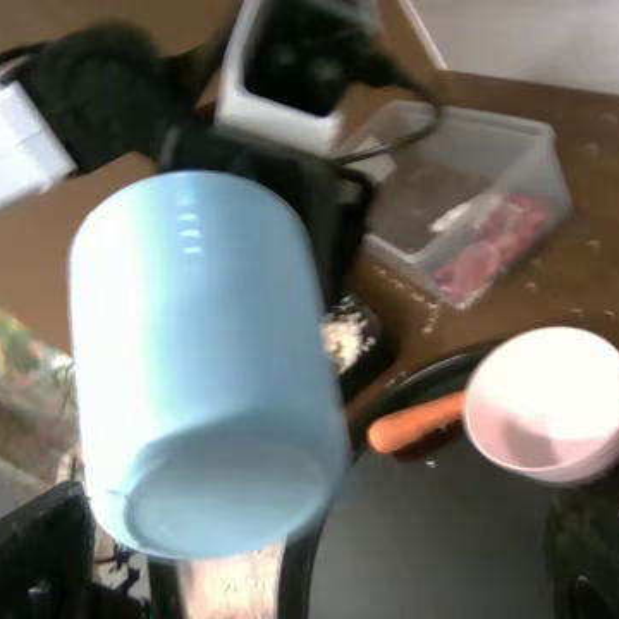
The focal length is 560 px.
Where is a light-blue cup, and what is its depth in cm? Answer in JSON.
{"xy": [217, 439], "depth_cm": 12.9}
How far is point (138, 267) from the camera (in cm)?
14.8
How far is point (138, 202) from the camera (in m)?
0.160
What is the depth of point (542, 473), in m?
0.383
